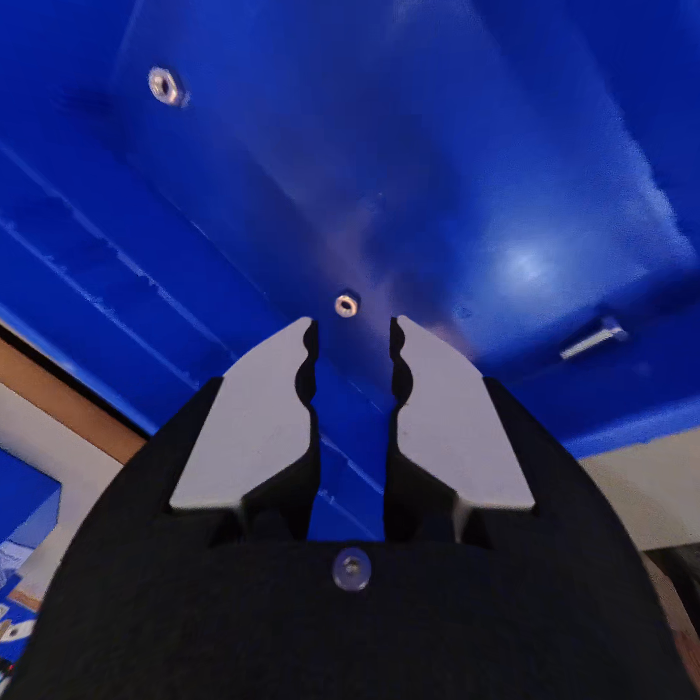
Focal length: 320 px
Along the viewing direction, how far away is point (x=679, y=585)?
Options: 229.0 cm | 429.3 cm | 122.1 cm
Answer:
122.1 cm
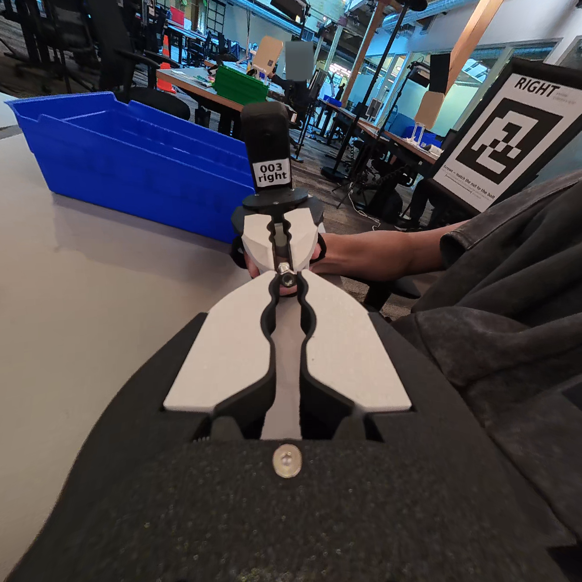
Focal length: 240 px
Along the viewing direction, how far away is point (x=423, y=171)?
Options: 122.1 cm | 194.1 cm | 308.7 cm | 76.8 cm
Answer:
194.1 cm
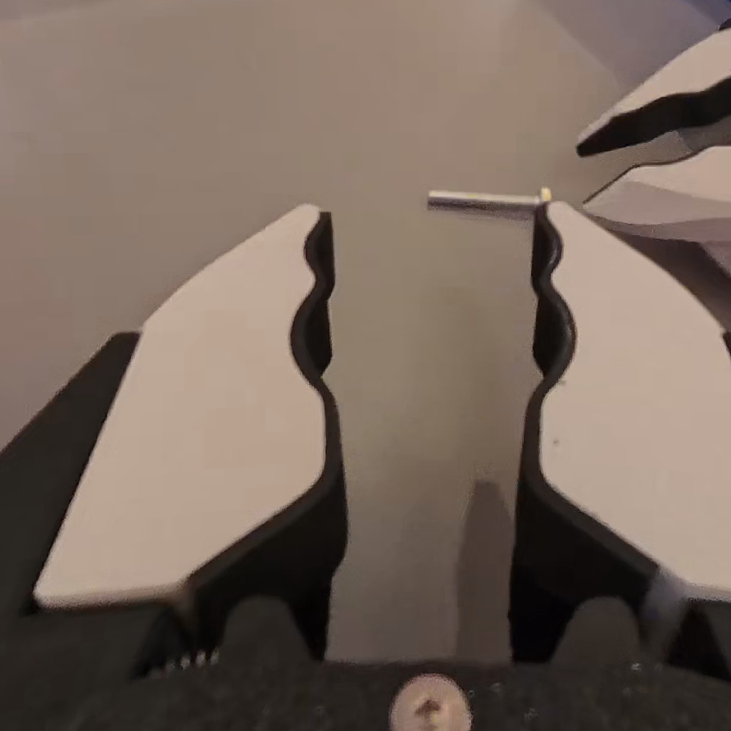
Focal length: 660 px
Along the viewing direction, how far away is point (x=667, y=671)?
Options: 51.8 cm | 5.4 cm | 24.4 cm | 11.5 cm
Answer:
5.4 cm
